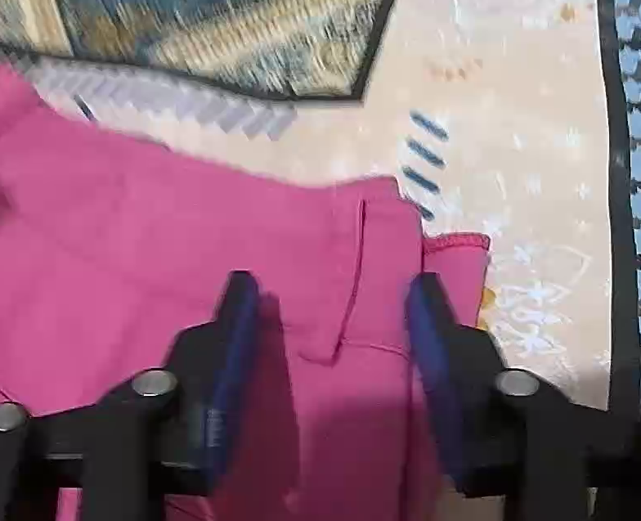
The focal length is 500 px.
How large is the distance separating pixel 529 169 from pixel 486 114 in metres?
0.027

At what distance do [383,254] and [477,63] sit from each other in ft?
0.301

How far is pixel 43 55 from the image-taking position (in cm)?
20.7

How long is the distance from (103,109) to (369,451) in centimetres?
16.9

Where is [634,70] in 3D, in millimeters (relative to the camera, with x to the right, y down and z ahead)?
(118, -66, 153)

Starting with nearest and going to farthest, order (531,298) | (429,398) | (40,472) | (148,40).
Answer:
(40,472) → (429,398) → (531,298) → (148,40)

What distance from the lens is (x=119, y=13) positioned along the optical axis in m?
0.205

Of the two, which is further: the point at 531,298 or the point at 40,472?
the point at 531,298

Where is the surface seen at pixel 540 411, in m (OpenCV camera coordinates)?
(0.034, 0.025, 0.073)

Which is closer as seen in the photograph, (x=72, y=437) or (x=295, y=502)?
(x=72, y=437)

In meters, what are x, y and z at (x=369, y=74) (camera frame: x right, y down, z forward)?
(0.019, -0.071, 0.183)

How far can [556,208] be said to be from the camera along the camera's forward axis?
5.56 inches

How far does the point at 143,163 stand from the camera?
0.159 m

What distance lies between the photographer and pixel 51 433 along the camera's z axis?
0.073m

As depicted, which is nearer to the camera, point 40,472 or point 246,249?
point 40,472

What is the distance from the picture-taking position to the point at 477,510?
0.350 feet

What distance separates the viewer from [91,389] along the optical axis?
0.123 meters

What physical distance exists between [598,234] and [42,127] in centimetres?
20.0

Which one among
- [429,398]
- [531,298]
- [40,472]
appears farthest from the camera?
[531,298]

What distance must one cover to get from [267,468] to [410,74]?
0.471 ft

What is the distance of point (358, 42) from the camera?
19.1 cm

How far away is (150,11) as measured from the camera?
0.200m

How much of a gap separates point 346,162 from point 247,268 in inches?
2.34
